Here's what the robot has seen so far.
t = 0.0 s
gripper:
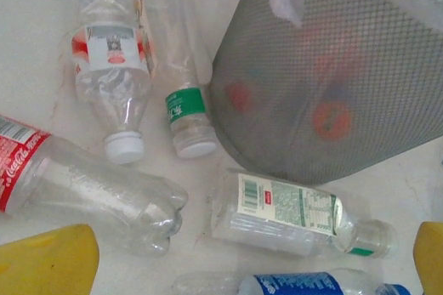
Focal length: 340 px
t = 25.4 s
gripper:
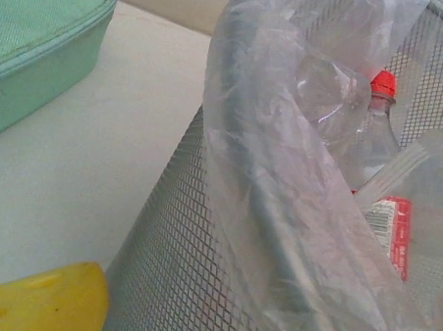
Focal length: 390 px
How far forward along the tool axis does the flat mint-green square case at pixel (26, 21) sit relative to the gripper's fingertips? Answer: 0.232 m
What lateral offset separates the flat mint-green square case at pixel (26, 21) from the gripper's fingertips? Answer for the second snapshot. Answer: Left: 0.191 m
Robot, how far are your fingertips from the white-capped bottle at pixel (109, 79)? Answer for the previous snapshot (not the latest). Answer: 0.234 m
